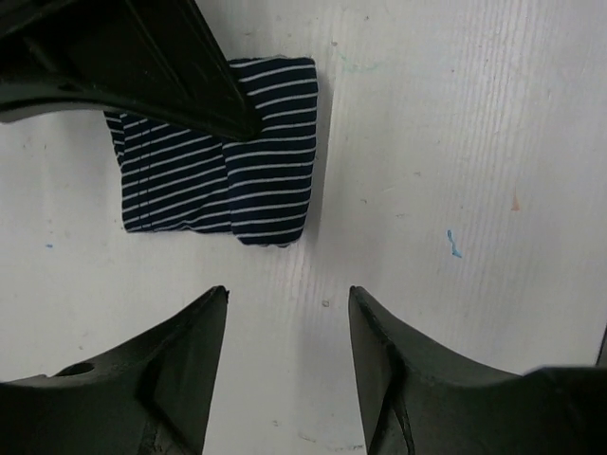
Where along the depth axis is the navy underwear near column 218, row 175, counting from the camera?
211 mm.
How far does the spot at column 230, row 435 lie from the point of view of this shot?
253 mm.
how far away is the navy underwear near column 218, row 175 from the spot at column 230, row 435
178 mm.
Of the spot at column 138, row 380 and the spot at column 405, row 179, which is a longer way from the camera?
The spot at column 405, row 179.
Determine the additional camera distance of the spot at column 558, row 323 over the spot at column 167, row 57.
35 mm.
